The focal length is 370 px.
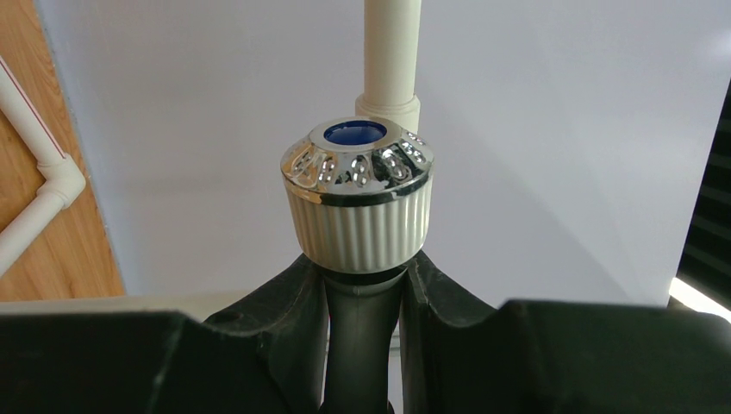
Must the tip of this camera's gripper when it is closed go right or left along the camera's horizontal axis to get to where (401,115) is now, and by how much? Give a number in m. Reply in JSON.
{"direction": "right", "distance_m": 0.026}

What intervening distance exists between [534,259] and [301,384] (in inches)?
25.27

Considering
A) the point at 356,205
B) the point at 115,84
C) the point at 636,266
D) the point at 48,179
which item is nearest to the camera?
the point at 356,205

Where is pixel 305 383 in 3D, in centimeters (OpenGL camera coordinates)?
(-1.2, -3.9, -8.1)

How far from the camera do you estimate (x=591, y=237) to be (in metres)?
0.629

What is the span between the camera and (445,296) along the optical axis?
8.9 centimetres

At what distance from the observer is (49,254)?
435 millimetres

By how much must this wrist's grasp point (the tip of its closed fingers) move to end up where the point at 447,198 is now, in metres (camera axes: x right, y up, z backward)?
(0.142, 0.028, -0.436)

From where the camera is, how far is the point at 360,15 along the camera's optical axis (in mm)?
484

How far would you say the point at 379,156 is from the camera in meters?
0.092

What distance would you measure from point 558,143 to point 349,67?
33.7cm

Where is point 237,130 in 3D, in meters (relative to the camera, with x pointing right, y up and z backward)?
(-0.178, 0.106, -0.528)

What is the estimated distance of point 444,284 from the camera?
98 mm

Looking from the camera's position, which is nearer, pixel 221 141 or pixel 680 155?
pixel 221 141

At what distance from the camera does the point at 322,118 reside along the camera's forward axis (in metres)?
0.528

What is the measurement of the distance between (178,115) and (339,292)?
500 millimetres

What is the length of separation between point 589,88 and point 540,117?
0.080m

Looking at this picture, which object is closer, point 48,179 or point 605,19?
point 48,179

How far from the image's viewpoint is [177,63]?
491 mm

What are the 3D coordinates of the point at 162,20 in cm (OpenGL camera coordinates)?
(-25.7, 23.7, -47.1)

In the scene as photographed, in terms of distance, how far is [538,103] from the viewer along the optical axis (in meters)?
0.541

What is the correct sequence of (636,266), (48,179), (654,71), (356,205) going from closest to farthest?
(356,205), (48,179), (654,71), (636,266)

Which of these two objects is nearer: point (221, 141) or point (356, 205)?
point (356, 205)

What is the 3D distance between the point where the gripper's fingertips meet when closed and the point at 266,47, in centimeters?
42.8

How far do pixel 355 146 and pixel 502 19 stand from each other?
0.502m

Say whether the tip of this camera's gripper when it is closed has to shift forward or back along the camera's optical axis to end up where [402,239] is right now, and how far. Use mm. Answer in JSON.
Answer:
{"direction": "back", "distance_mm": 52}

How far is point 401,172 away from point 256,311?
46 mm
